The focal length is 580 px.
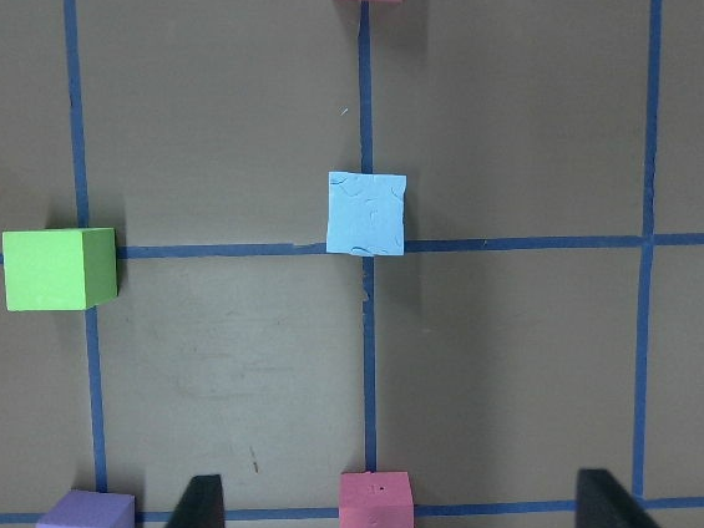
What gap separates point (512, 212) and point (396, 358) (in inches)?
6.29

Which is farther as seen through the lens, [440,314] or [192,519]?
[440,314]

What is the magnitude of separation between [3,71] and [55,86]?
45 millimetres

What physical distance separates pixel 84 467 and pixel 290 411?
0.19 m

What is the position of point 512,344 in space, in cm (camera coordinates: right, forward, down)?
(14.0, 50.3, 7.0)

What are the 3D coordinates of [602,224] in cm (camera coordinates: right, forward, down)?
(21.4, 49.5, -3.3)

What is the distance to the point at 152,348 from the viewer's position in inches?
19.68

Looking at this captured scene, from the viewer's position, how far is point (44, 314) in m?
0.49

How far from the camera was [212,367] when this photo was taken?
0.50m

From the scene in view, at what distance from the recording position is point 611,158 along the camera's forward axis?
1.609 feet

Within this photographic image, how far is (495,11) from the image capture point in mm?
480

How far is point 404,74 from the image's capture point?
1.587 feet

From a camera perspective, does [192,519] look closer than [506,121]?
Yes

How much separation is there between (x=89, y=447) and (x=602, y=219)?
48.9 cm

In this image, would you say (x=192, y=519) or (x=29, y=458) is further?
(x=29, y=458)

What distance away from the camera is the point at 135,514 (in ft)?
1.67

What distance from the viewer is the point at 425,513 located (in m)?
0.51

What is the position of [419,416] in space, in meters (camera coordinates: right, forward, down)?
(0.059, 0.507, 0.135)

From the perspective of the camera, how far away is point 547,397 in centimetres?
50.7

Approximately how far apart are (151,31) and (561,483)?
0.53 metres

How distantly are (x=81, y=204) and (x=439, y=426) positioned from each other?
36.3 centimetres
